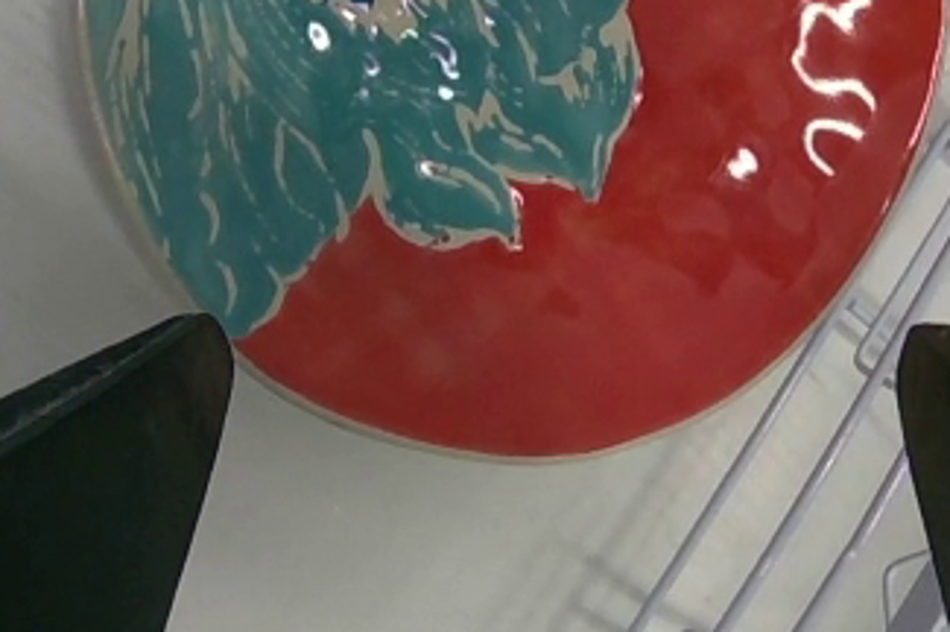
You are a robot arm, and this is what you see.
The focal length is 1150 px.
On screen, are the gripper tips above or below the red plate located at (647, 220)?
Below
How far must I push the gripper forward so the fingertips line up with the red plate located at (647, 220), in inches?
4.0 in
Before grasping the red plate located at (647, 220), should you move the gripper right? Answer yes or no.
Yes
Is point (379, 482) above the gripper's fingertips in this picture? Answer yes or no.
No
